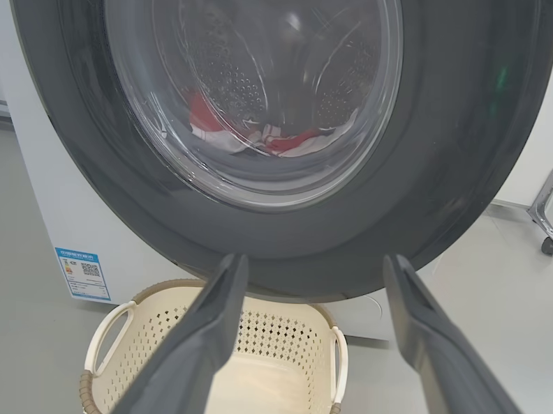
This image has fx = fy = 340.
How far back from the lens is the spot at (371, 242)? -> Its depth is about 30.7cm.
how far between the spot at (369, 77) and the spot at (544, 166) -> Close to 100.3cm.
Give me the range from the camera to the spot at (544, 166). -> The depth is 103.0cm.
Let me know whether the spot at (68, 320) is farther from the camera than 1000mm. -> Nope
